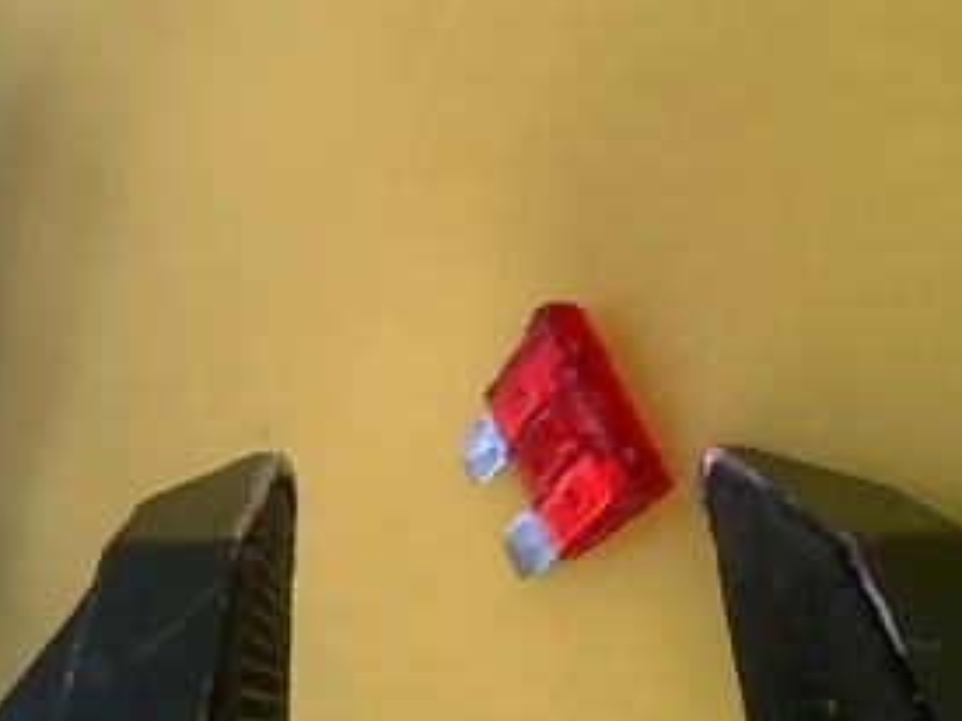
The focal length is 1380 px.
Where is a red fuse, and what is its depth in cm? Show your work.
Position in the image: (575, 432)
Edges: (511, 357), (604, 542)
Span in pixels = sqrt((604 - 511)^2 + (542 - 357)^2) = 207 px
True span: about 1.9 cm
Depth = focal length * true span / span in pixels = 1380 * 1.9 / 207 = 12.7 cm
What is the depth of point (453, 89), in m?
0.138
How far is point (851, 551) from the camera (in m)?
0.077
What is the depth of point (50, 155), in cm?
22.9
